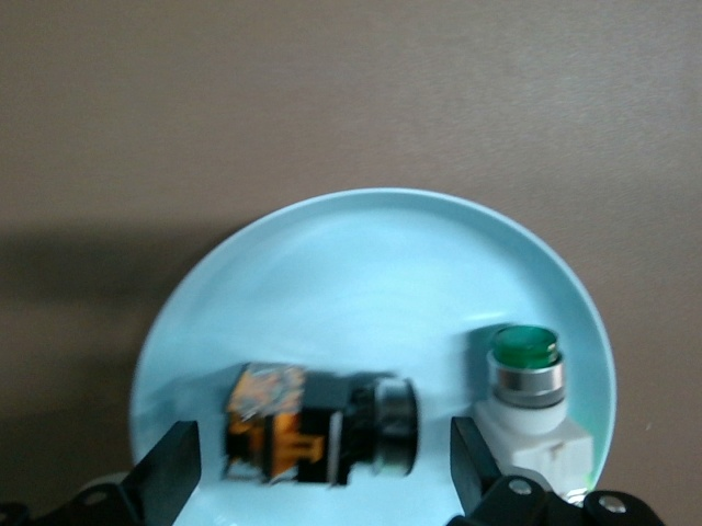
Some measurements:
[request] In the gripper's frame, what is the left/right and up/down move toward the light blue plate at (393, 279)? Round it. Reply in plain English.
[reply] The end effector points straight at the light blue plate at (393, 279) after shifting 3 centimeters right and 6 centimeters up.
